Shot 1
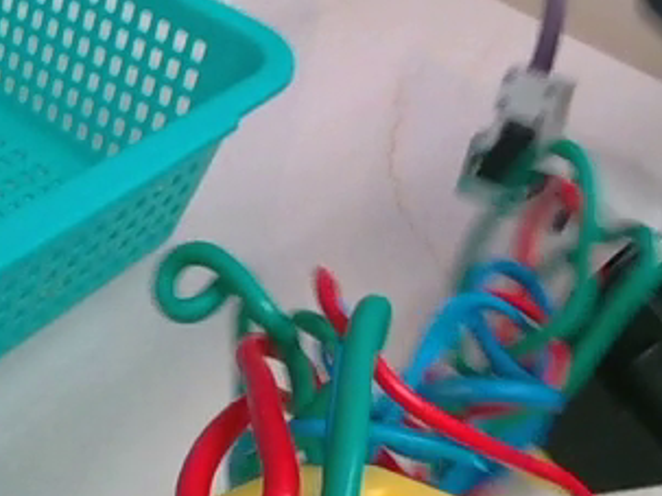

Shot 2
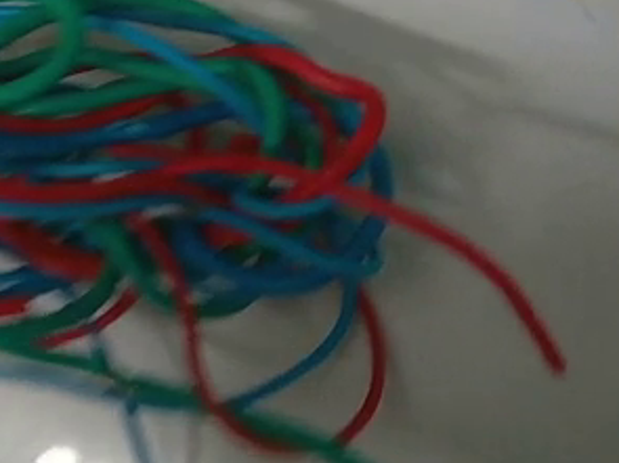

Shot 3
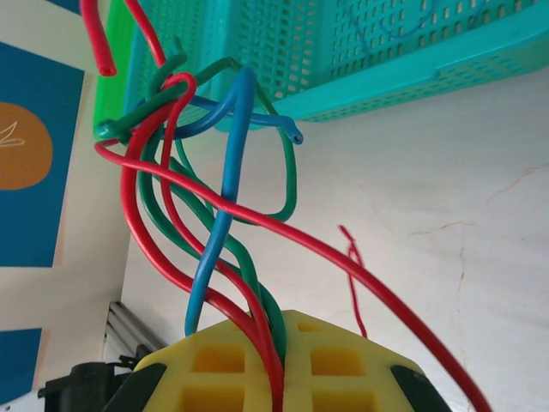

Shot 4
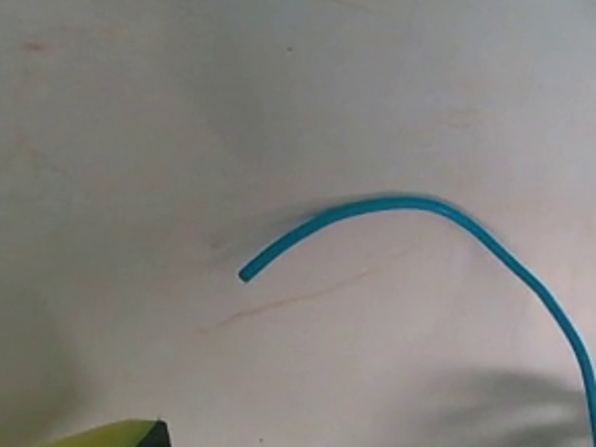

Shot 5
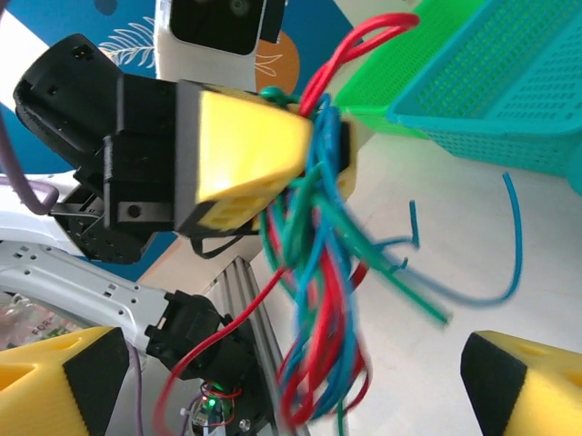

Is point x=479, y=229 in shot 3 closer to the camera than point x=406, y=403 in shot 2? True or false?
False.
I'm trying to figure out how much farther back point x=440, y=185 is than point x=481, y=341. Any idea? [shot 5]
37.6 cm.
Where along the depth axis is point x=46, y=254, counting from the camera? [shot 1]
29.2 cm.
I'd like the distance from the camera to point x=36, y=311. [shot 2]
13.3 cm.
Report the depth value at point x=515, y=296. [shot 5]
30.1 cm.
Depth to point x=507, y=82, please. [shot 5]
47.3 cm.
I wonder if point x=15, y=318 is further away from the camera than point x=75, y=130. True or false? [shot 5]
True.
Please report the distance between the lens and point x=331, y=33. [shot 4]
11.8 cm.
